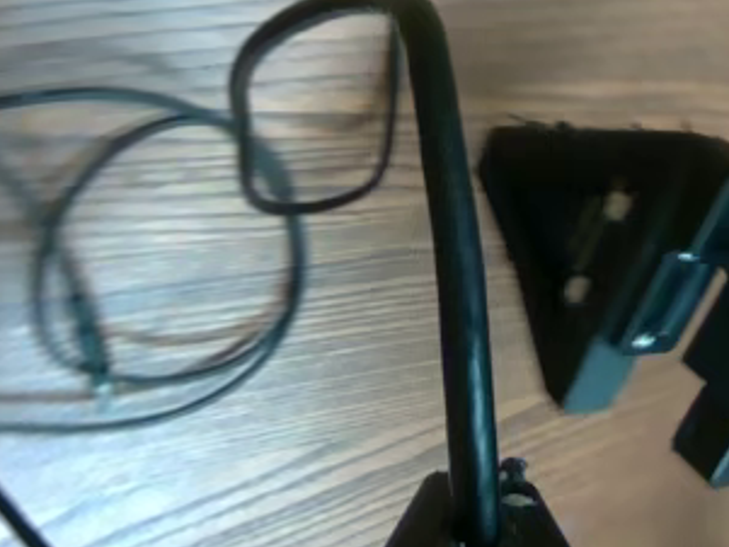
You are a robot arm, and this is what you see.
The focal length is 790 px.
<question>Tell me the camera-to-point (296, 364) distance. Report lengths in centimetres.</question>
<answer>about 35.9 centimetres</answer>
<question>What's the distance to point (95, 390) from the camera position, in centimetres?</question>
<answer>about 33.2 centimetres</answer>
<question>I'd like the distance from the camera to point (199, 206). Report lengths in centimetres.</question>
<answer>about 31.9 centimetres</answer>
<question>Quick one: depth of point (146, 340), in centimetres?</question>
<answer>about 33.2 centimetres</answer>
